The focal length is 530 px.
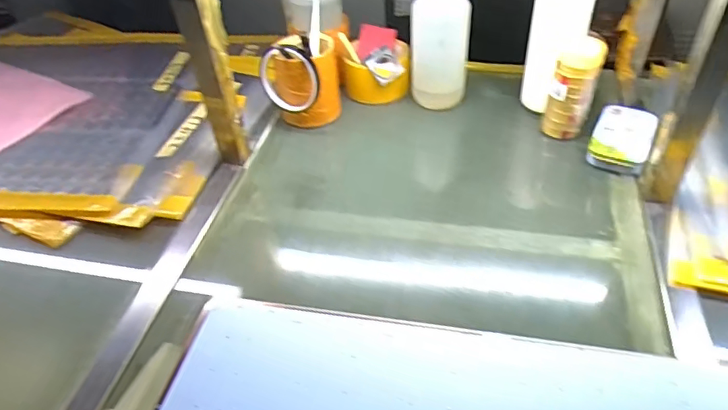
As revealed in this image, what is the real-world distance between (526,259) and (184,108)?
53.6 cm

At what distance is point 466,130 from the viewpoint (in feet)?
2.493

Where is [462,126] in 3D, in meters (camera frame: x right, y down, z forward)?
(0.141, -0.113, 0.760)

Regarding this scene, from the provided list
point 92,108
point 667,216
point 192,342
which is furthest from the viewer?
point 92,108

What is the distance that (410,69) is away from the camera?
2.425 feet

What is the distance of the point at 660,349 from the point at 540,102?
0.359 metres

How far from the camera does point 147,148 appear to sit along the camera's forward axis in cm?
69.0

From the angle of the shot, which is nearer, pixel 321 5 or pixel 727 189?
pixel 727 189

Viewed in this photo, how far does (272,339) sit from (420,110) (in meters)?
0.415

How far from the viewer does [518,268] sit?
1.737 feet

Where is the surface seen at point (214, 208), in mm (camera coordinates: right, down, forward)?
(-175, 4, 619)

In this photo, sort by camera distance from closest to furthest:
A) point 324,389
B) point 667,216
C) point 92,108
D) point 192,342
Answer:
point 324,389 → point 192,342 → point 667,216 → point 92,108

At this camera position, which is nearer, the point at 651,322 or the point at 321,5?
the point at 651,322

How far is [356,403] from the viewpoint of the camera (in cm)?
43.3

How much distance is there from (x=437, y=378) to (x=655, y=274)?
24.3 centimetres

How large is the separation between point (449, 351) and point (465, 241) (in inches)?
5.50

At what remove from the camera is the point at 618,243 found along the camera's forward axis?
0.546 meters

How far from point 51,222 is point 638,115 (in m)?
0.703

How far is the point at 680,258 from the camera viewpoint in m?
0.522

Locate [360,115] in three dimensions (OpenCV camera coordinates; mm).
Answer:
(-5, -127, 752)

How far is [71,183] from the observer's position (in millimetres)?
643

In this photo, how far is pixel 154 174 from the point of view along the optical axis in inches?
26.35
